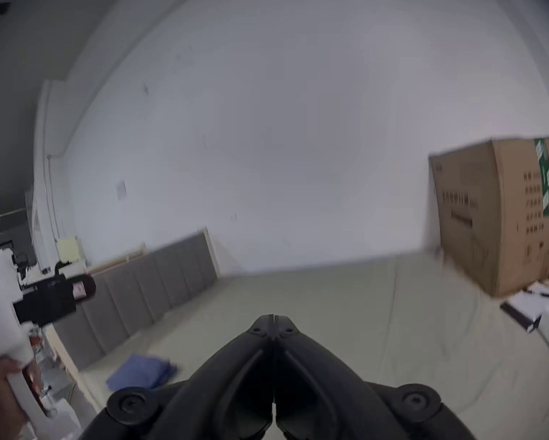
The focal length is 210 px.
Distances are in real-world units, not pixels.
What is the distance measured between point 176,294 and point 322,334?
889 mm

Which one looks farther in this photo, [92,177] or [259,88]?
[92,177]

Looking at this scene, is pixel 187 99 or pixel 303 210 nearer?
pixel 303 210

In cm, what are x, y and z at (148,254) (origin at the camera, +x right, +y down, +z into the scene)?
(-68.6, 17.8, 97.2)

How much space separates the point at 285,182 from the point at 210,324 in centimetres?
86.5

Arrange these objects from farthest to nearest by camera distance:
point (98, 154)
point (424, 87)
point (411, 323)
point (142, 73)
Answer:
point (98, 154), point (142, 73), point (424, 87), point (411, 323)

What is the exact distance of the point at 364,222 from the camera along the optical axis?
1.082 metres

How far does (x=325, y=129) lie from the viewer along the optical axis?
1066 millimetres

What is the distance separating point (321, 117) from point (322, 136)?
11.6 cm

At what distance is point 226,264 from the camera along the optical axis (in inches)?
58.18

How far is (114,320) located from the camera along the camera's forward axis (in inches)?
27.04

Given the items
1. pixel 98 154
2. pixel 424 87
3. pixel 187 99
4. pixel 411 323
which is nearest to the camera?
pixel 411 323

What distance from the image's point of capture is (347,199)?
1.098 metres

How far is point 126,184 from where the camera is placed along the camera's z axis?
1804 millimetres

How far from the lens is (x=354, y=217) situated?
3.603 ft

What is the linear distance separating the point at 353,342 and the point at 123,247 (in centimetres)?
256.0

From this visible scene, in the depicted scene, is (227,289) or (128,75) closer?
(227,289)

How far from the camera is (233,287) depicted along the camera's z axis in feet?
3.845

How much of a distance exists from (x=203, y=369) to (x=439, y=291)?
824 millimetres

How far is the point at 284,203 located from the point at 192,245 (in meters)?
0.673

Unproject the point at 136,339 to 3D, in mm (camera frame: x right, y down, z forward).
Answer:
(-639, 544, 702)

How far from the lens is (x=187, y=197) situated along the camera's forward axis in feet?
4.953

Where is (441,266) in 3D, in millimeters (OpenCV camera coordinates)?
(752, 196, 710)
